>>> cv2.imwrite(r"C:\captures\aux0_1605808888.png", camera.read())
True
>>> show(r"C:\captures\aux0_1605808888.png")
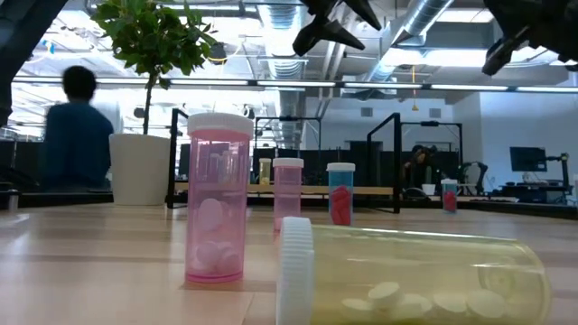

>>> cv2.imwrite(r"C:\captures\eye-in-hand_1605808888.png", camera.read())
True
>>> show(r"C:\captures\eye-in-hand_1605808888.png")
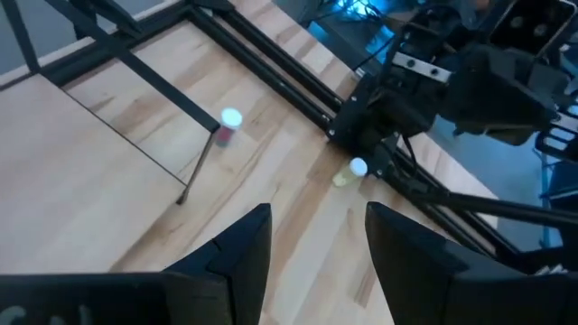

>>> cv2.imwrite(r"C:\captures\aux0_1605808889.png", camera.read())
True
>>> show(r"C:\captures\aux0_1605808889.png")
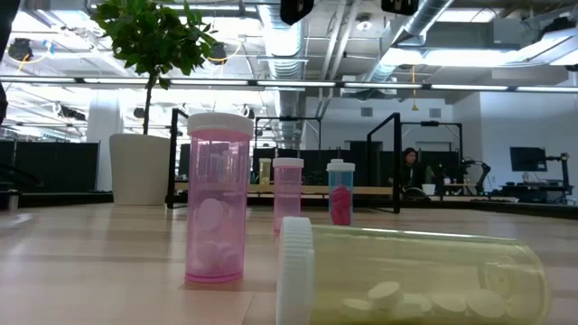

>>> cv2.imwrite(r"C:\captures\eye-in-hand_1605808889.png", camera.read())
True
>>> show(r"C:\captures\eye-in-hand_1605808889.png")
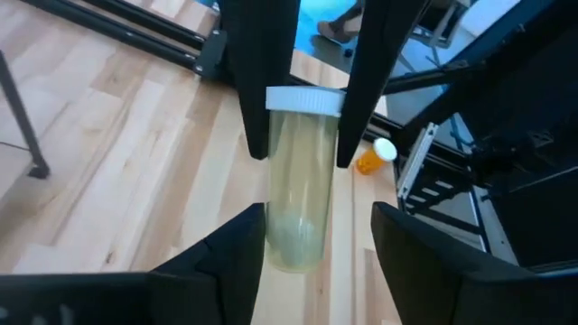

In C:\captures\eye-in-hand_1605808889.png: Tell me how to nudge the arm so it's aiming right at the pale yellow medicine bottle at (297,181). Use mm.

8 mm to the left / 18 mm up.

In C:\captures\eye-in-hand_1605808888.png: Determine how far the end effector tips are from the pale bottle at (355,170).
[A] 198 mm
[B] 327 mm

B

